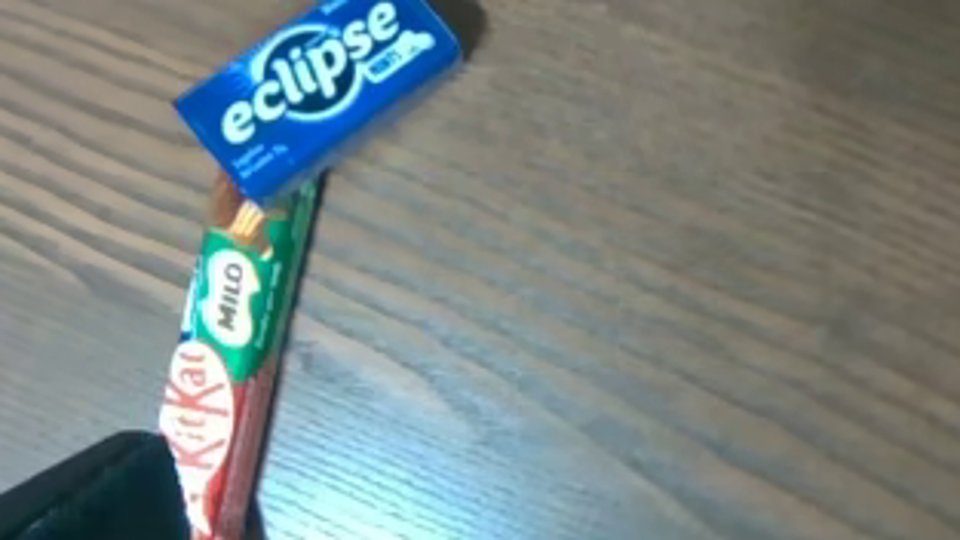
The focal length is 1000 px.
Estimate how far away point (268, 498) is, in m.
0.31
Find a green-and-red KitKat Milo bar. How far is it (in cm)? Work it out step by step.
Position in the image: (213, 415)
Endpoints: (169, 370), (271, 391)
Size in pixels = sqrt((271 - 169)^2 + (391 - 370)^2) = 104 px
Physical size: about 3.0 cm
Depth = focal length * physical size / size in pixels = 1000 * 3.0 / 104 = 28.8 cm
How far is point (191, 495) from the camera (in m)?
0.29
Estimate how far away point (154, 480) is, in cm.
9.4
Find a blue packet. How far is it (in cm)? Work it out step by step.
Position in the image: (295, 99)
Endpoints: (214, 158), (427, 8)
Size in pixels = sqrt((427 - 214)^2 + (158 - 8)^2) = 261 px
Physical size: about 7.6 cm
Depth = focal length * physical size / size in pixels = 1000 * 7.6 / 261 = 29.1 cm
